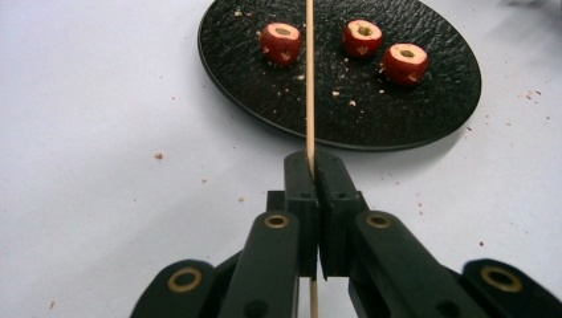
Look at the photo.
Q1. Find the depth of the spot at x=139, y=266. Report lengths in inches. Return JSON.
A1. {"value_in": 5.3}

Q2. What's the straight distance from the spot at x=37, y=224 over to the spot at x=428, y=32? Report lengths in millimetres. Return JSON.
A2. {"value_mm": 299}

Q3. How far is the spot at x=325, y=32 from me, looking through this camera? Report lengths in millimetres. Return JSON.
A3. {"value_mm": 240}

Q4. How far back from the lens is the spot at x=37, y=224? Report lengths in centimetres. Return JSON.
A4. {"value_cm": 14.1}

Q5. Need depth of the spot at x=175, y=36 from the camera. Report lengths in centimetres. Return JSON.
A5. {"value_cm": 23.3}

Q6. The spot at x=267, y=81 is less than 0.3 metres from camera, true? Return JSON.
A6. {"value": true}

